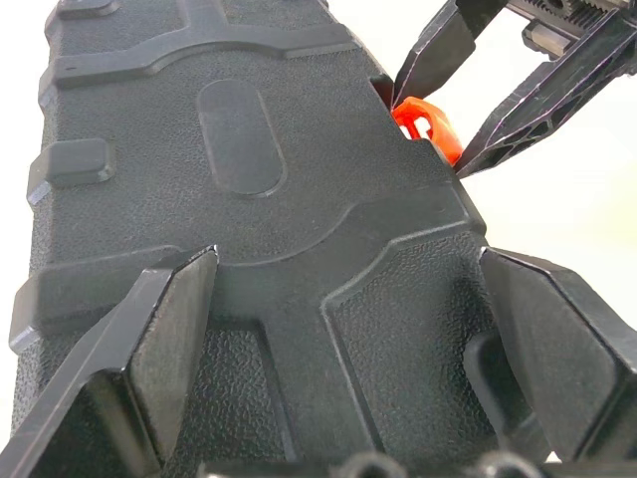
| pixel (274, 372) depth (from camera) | 3.6 in |
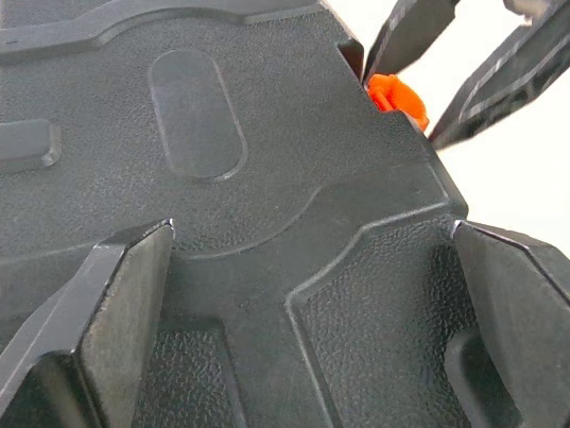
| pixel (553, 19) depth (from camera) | 4.8 in |
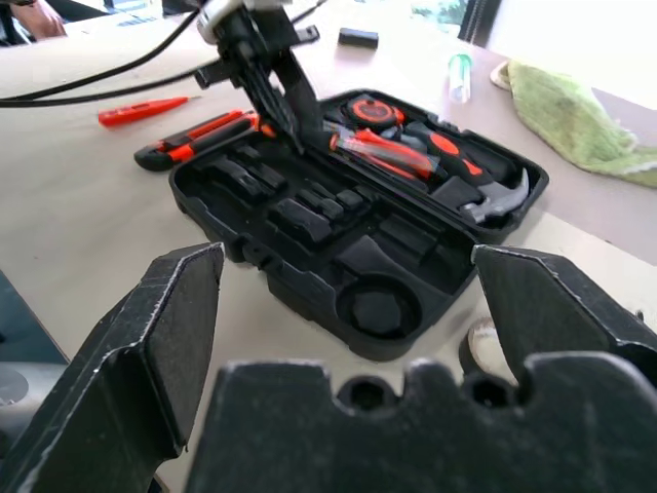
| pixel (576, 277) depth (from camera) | 2.8 in |
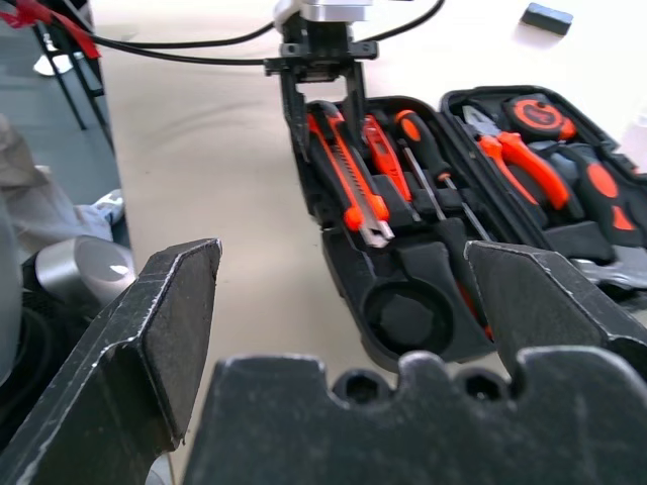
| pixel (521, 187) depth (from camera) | 12.3 in |
